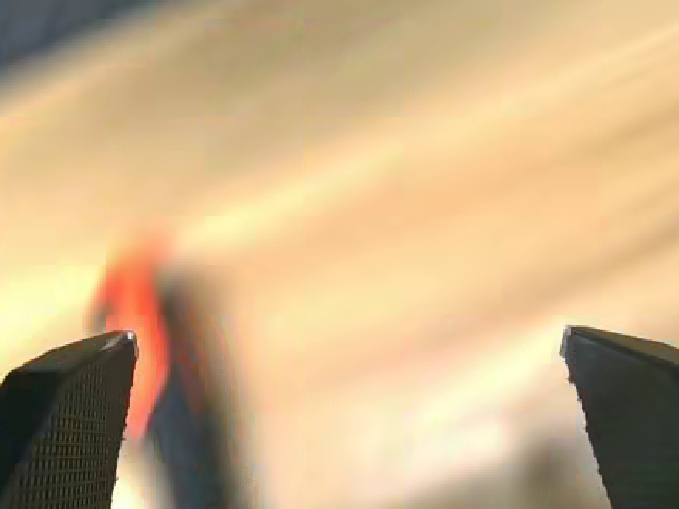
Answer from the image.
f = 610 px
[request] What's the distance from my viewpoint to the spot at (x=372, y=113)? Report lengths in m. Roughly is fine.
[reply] 0.20 m
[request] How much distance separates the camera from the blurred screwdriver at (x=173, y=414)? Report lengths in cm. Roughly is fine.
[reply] 17 cm
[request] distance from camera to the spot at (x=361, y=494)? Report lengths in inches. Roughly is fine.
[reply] 6 in
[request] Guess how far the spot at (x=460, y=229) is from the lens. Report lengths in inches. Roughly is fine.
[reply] 7 in
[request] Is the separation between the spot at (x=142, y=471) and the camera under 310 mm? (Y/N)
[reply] Y
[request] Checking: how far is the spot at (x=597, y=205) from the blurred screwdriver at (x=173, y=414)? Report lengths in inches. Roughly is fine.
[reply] 5 in
